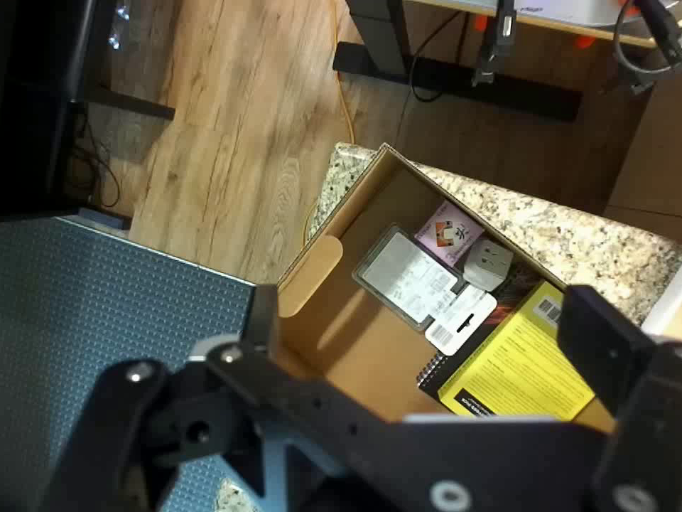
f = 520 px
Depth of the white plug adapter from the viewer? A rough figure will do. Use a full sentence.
The camera sees the white plug adapter at a depth of 26 inches.
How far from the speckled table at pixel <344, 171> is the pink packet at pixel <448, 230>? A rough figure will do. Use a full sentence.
Measured point to point, the pink packet at pixel <448, 230> and the speckled table are 6 inches apart.
